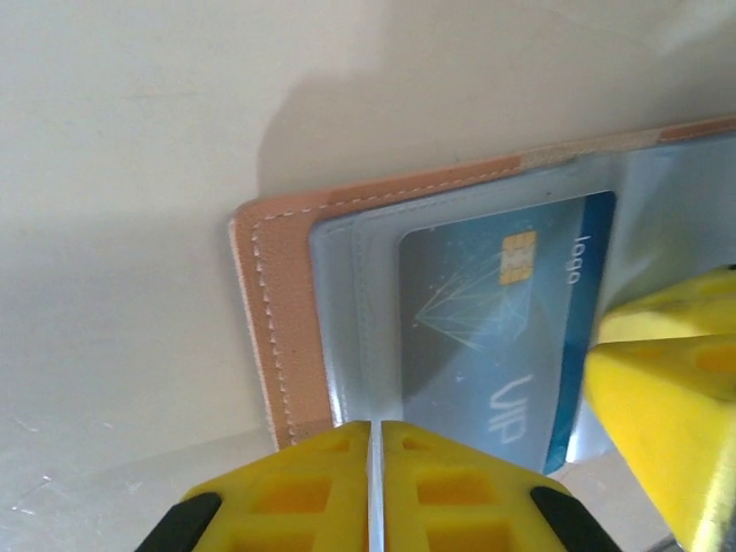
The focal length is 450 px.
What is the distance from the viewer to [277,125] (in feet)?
0.245

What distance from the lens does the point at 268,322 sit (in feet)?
0.280

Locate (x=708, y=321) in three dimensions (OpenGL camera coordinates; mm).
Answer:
(79, -11, -104)

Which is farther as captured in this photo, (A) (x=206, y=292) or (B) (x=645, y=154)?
(B) (x=645, y=154)

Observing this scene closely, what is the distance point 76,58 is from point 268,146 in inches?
1.12

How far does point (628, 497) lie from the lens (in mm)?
189

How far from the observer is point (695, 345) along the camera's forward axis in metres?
0.089

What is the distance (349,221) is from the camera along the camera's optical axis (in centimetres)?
7.9

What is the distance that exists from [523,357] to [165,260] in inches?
3.19

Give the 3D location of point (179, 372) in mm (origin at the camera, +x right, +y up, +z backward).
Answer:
(-35, -18, -84)

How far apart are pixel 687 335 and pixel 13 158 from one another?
0.137 m

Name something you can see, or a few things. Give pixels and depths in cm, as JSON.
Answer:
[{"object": "dark blue credit card", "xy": [495, 334], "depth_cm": 10.1}]

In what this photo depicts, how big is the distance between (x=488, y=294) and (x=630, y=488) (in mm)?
151

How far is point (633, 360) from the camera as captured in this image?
9.3 cm

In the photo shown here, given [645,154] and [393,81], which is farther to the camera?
[645,154]

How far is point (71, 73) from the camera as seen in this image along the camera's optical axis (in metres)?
0.061

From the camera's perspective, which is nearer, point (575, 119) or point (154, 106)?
point (154, 106)

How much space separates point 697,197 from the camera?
0.117m
